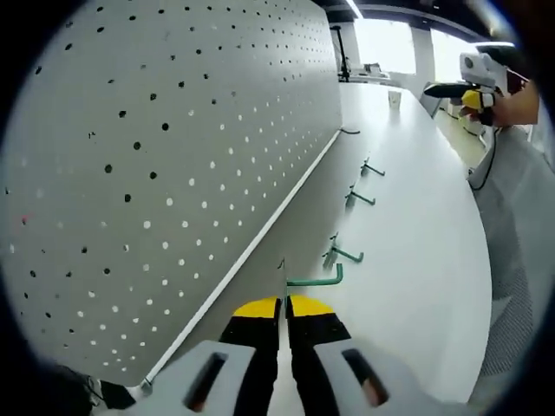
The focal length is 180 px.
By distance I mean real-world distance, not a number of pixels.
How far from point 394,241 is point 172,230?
0.247m

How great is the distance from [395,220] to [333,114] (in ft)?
1.024

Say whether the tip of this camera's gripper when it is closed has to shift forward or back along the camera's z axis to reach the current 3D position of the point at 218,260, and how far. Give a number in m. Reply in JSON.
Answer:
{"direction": "forward", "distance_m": 0.066}

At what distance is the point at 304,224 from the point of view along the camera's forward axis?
254mm

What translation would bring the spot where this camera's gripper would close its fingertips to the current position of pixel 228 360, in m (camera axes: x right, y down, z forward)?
(-0.015, 0.001, -0.079)

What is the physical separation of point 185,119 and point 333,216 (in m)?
0.217

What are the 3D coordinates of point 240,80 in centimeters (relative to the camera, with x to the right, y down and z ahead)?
(-4.0, -13.2, 14.7)

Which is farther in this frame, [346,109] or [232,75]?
[346,109]

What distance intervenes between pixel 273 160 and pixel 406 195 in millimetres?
221

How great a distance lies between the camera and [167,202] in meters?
0.124

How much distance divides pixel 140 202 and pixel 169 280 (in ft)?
0.252

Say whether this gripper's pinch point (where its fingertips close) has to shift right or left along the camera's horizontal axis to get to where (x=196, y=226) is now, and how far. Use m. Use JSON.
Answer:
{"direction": "left", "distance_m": 0.074}

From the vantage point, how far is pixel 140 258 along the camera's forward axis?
110mm

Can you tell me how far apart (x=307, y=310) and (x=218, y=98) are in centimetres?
17.4

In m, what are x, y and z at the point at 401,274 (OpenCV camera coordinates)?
(0.139, 0.072, 0.168)

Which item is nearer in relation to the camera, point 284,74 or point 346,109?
point 284,74

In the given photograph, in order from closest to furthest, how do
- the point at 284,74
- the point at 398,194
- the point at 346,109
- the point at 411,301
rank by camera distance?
the point at 411,301
the point at 284,74
the point at 398,194
the point at 346,109

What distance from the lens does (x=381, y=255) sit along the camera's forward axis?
0.634ft

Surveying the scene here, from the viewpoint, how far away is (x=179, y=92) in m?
0.102

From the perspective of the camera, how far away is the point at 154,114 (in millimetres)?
93

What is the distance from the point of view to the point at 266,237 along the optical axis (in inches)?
9.84

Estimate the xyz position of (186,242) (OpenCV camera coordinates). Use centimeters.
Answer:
(-8.4, 2.7, 14.8)

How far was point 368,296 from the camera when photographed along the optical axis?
16.2cm

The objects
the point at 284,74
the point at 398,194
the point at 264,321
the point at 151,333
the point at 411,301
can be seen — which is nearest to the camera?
the point at 264,321

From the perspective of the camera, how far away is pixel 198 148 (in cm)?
13.6

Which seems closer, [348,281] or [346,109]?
[348,281]

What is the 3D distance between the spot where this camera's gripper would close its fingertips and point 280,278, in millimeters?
82
